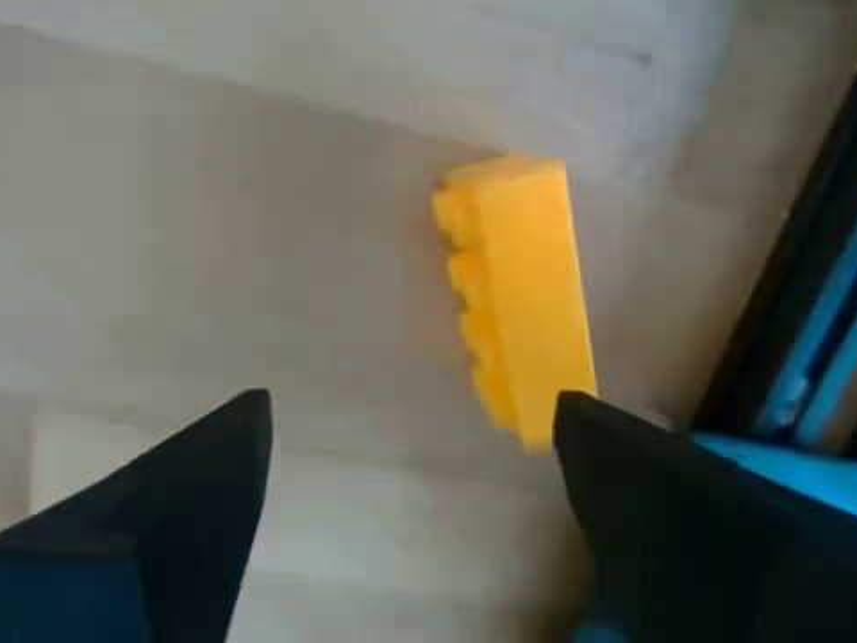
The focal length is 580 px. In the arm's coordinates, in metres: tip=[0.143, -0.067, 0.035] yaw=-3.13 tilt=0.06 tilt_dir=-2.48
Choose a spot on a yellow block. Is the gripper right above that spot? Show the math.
Yellow block: pixel (520, 293)
Spot straight below the gripper: (394, 325)
Offset right in the image ≈ 0.025 m
Offset up in the image ≈ 0.016 m
Image right, in the arm's axes = (cos(yaw), sin(yaw)) = (cos(-3.13), sin(-3.13)) = (-1.000, -0.012)
Image up, in the arm's axes = (-sin(yaw), cos(yaw)) = (0.012, -1.000)
Move = offset right * image right + offset up * image up = 0.025 * (-1.000, -0.012) + 0.016 * (0.012, -1.000) = (-0.025, -0.016) m
Goal = tip + move = (0.143, -0.067) + (-0.025, -0.016) = (0.118, -0.083) m
Length of the move = sqrt((-0.025)^2 + (-0.016)^2) = 0.030 m
Lined up (within 0.02 m)? 0.030 >= 0.02, so no
